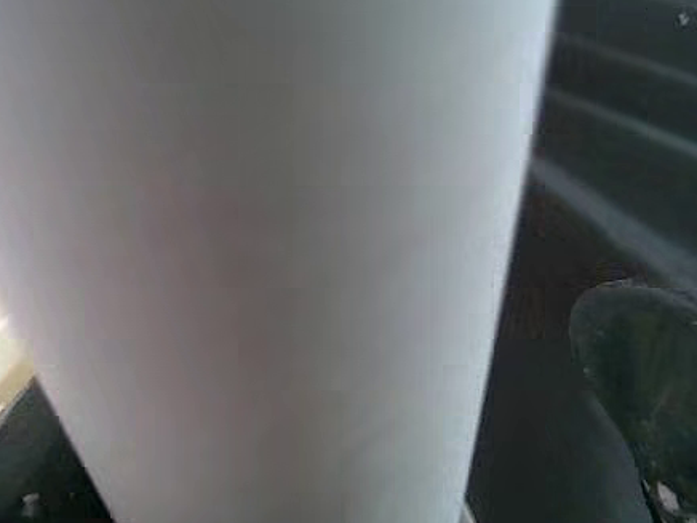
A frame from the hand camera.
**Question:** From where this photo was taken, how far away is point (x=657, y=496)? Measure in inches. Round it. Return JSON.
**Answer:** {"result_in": 3}

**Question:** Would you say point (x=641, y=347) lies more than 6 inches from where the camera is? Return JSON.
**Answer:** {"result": false}

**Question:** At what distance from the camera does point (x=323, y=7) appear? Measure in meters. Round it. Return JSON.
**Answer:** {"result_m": 0.04}

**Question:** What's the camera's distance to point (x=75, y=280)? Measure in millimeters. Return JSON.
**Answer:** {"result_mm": 48}

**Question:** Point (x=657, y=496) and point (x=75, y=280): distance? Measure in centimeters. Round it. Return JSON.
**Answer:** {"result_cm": 7}

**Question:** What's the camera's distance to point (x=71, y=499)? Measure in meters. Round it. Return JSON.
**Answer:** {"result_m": 0.06}

